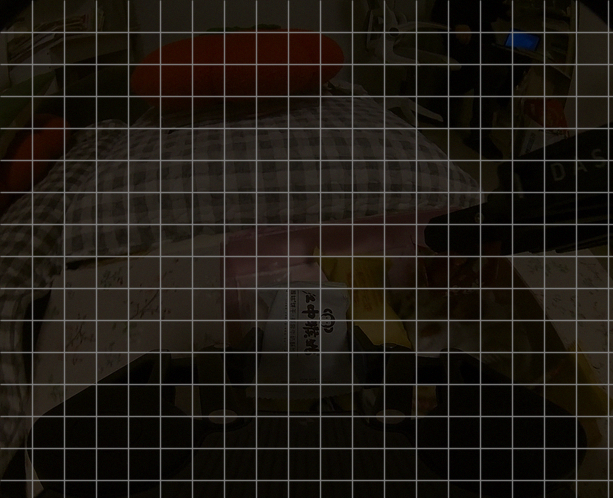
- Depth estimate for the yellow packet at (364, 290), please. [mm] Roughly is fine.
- 197 mm
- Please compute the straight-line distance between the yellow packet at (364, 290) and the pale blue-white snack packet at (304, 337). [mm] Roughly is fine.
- 70 mm
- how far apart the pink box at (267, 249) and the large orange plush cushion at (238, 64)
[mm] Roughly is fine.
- 255 mm
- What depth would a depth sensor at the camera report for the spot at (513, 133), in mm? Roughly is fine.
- 1305 mm
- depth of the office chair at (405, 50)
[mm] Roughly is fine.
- 1141 mm
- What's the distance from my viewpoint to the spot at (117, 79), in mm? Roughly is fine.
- 428 mm
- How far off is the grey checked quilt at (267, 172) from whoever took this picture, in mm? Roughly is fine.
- 307 mm
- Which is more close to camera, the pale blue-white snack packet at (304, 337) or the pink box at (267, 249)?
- the pale blue-white snack packet
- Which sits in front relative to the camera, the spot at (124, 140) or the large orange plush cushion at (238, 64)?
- the large orange plush cushion at (238, 64)
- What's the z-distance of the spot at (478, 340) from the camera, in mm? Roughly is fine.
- 163 mm
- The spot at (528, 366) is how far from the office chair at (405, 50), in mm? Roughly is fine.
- 1615 mm
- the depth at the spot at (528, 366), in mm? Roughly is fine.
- 142 mm
